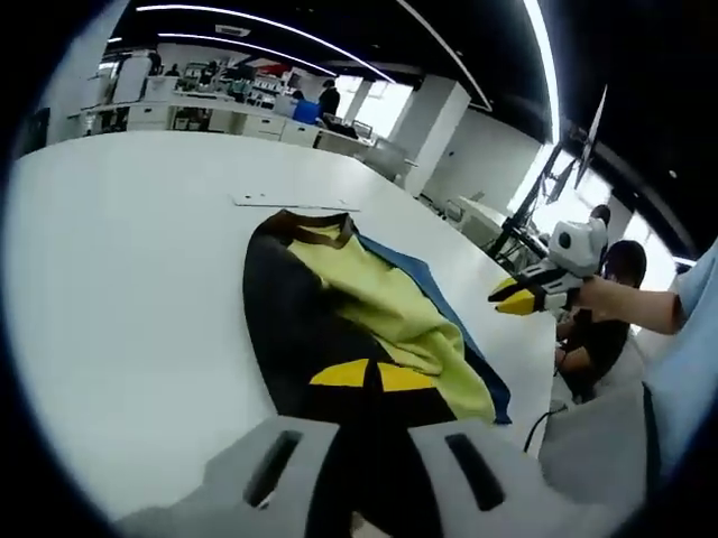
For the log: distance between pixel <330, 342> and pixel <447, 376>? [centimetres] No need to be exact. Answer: ~12 centimetres
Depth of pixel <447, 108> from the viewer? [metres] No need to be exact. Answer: ~3.52 metres
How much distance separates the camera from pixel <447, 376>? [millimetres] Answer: ~205 millimetres
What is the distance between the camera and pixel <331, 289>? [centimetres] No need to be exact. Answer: ~24 centimetres
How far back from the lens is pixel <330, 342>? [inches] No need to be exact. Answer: ~8 inches
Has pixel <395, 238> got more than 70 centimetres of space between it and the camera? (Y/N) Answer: N
